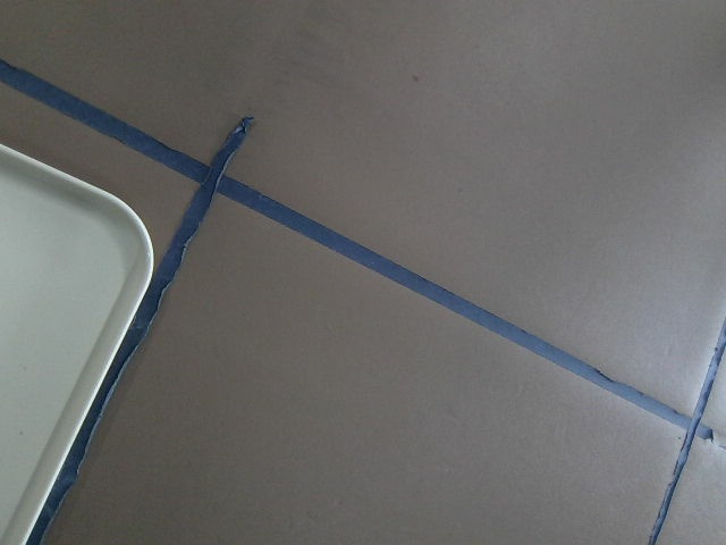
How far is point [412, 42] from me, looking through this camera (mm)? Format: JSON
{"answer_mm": 315}
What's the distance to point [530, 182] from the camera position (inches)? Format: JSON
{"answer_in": 13.7}
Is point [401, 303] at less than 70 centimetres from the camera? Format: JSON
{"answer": true}
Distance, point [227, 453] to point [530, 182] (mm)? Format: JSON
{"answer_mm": 251}
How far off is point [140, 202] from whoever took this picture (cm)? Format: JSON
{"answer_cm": 26.5}
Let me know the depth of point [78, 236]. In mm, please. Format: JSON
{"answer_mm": 253}
